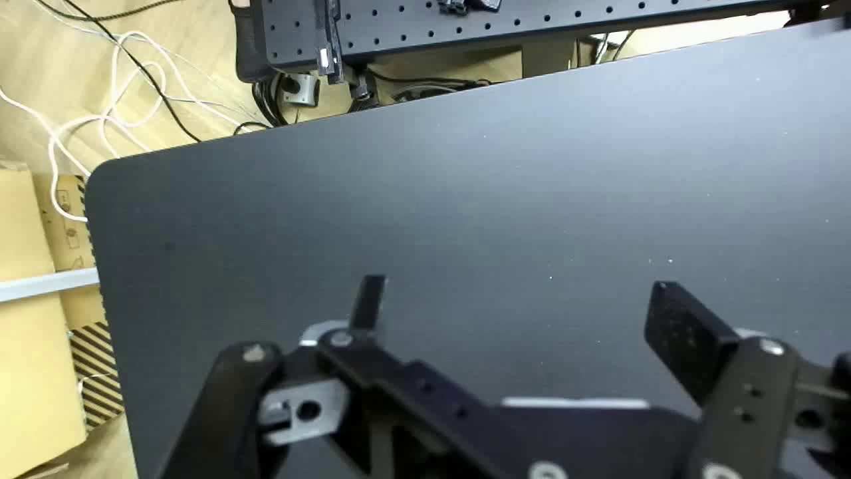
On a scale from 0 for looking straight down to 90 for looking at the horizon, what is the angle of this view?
13 deg

